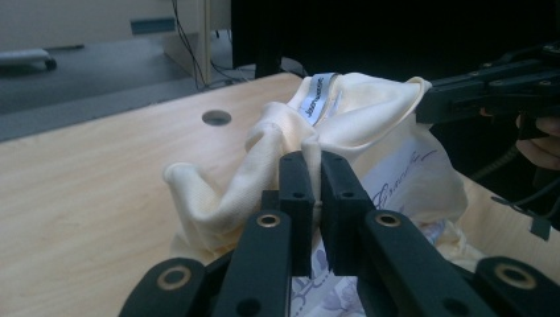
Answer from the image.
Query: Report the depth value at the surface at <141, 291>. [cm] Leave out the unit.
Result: 5.4
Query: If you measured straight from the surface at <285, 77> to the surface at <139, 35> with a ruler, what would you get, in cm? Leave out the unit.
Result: 101.2
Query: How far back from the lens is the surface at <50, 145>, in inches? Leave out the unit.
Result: 15.0
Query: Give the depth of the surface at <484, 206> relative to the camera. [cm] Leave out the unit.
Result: 41.2
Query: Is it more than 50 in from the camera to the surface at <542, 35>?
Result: No.
